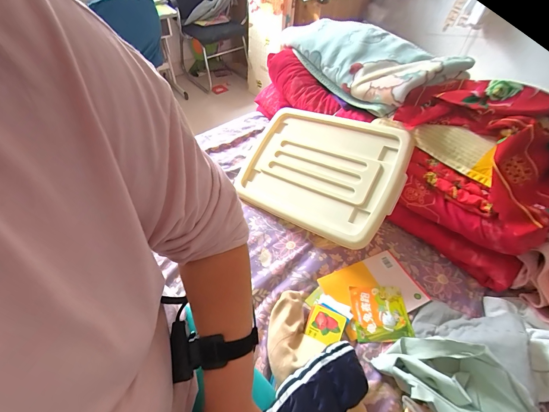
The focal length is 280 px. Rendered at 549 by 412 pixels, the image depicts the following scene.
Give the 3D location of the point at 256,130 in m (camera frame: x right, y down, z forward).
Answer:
(-0.074, -0.305, 1.141)

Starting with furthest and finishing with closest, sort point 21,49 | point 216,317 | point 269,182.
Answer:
point 269,182 → point 216,317 → point 21,49

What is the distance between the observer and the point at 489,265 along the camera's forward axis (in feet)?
2.364

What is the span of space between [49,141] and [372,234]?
723 mm

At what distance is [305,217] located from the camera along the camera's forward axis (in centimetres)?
83.0

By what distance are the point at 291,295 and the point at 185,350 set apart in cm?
39.0

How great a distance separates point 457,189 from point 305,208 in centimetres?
39.7

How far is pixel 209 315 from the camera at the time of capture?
334 millimetres

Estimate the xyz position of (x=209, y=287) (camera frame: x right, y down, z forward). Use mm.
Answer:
(-77, 96, 333)

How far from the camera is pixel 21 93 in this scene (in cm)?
13.8

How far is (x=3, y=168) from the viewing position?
136mm

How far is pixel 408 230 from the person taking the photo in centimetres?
86.4

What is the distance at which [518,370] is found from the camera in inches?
21.79

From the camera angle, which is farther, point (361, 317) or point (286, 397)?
point (361, 317)

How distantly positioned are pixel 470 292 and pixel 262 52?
1836 mm

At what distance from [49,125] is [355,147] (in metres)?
0.818

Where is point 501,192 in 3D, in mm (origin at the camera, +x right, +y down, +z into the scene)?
(523, -31, 657)

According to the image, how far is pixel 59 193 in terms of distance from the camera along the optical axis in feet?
0.521

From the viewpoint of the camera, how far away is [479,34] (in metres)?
1.750

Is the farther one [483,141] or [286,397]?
[483,141]

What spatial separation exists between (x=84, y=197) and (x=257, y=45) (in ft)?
6.754

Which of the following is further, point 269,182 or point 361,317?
point 269,182

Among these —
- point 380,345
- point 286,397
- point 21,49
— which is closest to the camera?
point 21,49
